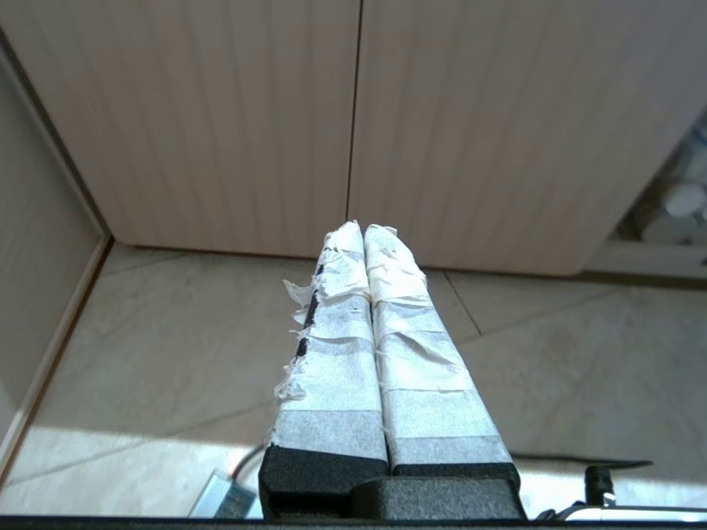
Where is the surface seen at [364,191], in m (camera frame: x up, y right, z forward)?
(0.110, 0.017, 0.736)

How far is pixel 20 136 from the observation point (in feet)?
2.126

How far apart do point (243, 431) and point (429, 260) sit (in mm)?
430

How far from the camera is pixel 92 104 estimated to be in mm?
617

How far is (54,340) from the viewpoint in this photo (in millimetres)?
763

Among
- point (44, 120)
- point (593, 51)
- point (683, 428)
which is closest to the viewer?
point (593, 51)

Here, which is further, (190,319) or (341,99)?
(190,319)

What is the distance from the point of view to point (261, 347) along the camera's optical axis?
32.02 inches

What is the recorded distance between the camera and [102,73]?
58.0cm

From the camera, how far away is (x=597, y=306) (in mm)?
912

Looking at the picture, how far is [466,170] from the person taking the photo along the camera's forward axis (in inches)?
27.34

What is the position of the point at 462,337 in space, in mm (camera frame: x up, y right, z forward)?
(-128, 190, 855)

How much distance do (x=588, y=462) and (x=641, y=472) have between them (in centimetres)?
7.4

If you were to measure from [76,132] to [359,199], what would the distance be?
1.372ft

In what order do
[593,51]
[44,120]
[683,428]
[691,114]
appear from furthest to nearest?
[683,428]
[44,120]
[691,114]
[593,51]

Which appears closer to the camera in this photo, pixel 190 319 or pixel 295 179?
pixel 295 179

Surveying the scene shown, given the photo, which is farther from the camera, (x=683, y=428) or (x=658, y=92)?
(x=683, y=428)

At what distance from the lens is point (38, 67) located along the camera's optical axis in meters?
0.575

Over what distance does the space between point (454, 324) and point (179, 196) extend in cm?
51.7

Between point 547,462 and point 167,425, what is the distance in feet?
1.893

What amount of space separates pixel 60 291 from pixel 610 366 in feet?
3.056

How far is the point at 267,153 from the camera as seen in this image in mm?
681

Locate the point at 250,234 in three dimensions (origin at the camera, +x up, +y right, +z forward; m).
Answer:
(0.052, -0.178, 0.834)
